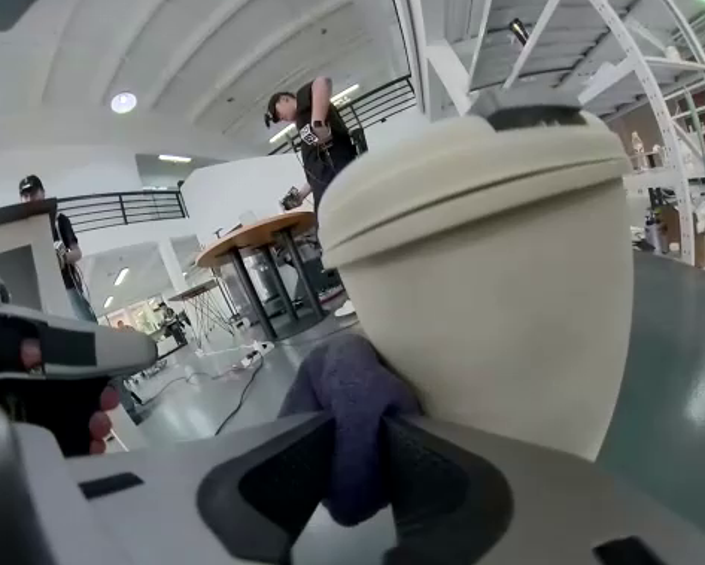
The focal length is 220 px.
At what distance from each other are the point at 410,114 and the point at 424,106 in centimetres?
44.5

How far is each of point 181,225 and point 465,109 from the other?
5977 mm

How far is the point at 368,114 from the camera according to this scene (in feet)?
15.257

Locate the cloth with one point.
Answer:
(353,412)

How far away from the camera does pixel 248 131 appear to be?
664.7 centimetres

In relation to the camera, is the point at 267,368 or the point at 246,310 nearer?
the point at 267,368

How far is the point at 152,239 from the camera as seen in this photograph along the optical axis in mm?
3987

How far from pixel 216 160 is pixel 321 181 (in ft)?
23.524

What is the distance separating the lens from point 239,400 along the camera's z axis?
0.806m

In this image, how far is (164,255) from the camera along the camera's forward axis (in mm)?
4159

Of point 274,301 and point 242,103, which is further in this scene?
point 242,103

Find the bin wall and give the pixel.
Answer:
(503, 285)

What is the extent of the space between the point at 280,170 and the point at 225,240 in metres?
3.170

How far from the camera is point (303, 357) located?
103.6cm

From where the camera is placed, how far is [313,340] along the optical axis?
1.220 meters

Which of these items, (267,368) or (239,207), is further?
(239,207)

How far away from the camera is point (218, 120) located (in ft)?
17.974

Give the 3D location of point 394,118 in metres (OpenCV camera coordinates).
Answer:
(0.900, -3.599, 4.332)

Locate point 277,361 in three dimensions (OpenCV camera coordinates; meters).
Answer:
(-0.393, 0.411, 1.100)
